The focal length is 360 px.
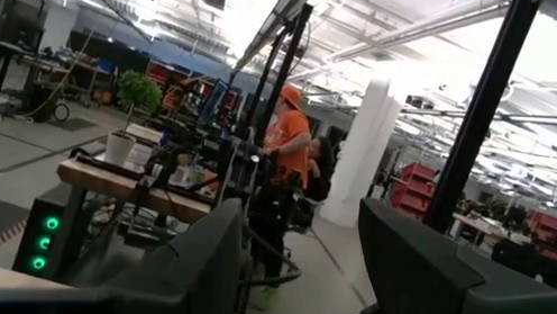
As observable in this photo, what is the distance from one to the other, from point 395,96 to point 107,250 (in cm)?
422.1

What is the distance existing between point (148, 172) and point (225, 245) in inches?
68.14

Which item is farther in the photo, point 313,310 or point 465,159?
point 313,310

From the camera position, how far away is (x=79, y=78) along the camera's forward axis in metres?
5.631

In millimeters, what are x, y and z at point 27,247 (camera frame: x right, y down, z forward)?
(-1424, 509, 2024)

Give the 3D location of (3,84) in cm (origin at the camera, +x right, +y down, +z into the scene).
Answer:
(-398.2, -104.3, 513.3)

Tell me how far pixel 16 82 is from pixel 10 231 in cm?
378.9

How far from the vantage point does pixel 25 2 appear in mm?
4982

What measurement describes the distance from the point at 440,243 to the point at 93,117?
668.3cm

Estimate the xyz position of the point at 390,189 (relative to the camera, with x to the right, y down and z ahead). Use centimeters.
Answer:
(181.6, 52.8, 596.0)

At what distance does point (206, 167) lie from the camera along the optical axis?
7.078 feet

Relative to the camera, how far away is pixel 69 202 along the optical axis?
1720mm

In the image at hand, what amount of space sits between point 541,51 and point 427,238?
448.5 centimetres

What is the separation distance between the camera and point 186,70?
5.708m

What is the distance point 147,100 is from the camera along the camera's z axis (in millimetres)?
1781

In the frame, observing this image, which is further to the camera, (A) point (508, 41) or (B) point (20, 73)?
(B) point (20, 73)

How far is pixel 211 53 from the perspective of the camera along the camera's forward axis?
5.671 m

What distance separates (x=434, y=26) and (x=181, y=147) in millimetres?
3093

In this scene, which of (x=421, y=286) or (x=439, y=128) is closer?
(x=421, y=286)

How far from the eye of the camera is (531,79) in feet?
14.221

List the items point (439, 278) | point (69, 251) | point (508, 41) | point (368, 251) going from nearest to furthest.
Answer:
point (439, 278), point (368, 251), point (508, 41), point (69, 251)

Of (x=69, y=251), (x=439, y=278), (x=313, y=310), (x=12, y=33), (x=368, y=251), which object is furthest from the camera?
(x=12, y=33)

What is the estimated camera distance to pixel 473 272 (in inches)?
2.54
